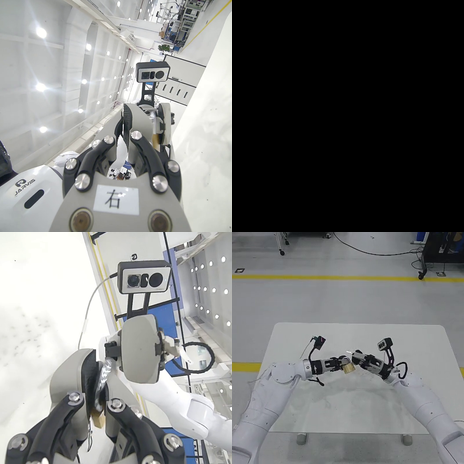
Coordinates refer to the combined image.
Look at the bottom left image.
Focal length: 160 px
Which is nearer in depth, the point at x=188, y=292 or the key at x=104, y=371?
The key at x=104, y=371.
What's the camera depth reading for the point at x=114, y=412 (mm)? A rough figure will do.
86 millimetres.
closer one? the point at x=15, y=261 / the point at x=132, y=240
The point at x=15, y=261.
Tell me: the point at x=83, y=262 or the point at x=224, y=300, which is nearer the camera?
The point at x=83, y=262.
how far away is the point at x=91, y=329 from the camera in this shot
[mm] A rough figure will do.
521 millimetres.
